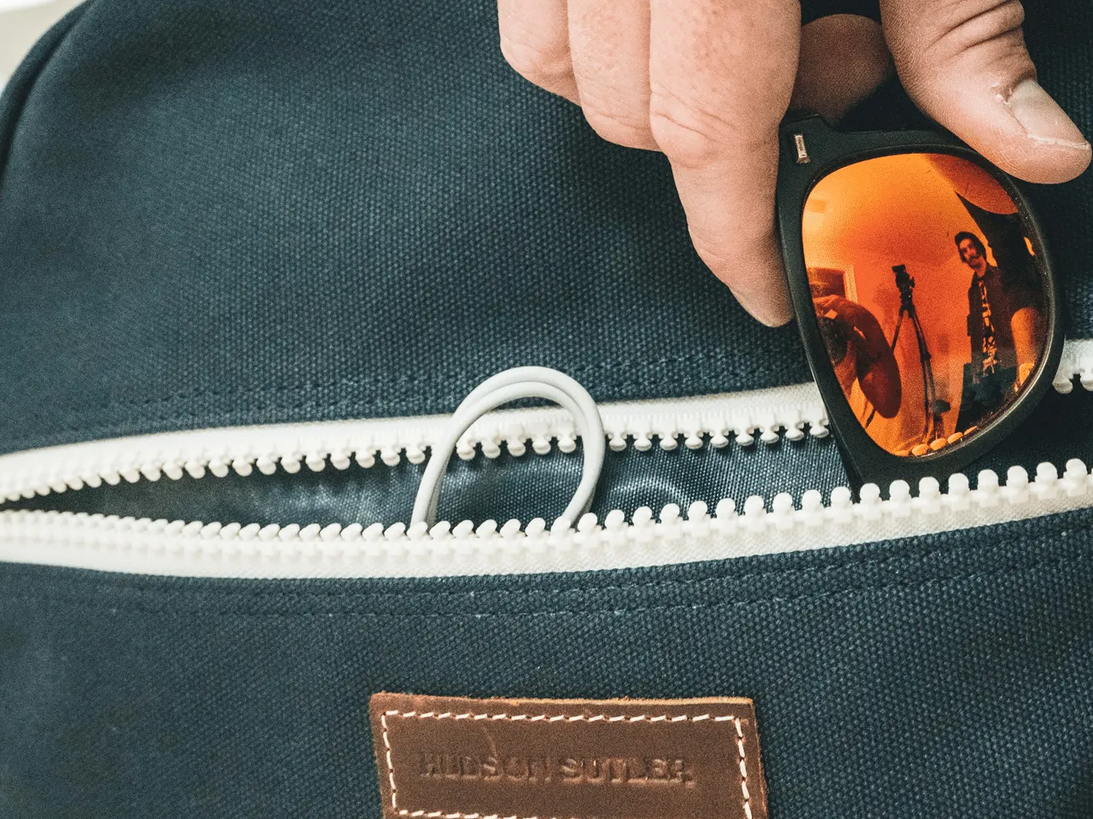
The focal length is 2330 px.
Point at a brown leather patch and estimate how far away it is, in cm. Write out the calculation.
Position in the image: (571, 767)
Endpoints: (377, 757), (765, 778)
Size in pixels = sqrt((765 - 377)^2 + (778 - 757)^2) = 389 px
Real size ≈ 6.1 cm
Depth = focal length * real size / size in pixels = 2330 * 6.1 / 389 = 36.5 cm
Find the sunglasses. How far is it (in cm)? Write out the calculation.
Position in the image: (914, 295)
Endpoints: (858, 133), (973, 458)
Size in pixels = sqrt((973 - 858)^2 + (458 - 133)^2) = 345 px
Real size ≈ 5.2 cm
Depth = focal length * real size / size in pixels = 2330 * 5.2 / 345 = 35.1 cm
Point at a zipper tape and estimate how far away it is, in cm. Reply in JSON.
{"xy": [554, 427], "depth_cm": 37.9}
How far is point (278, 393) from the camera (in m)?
0.40
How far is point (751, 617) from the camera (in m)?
0.36
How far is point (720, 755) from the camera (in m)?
0.36
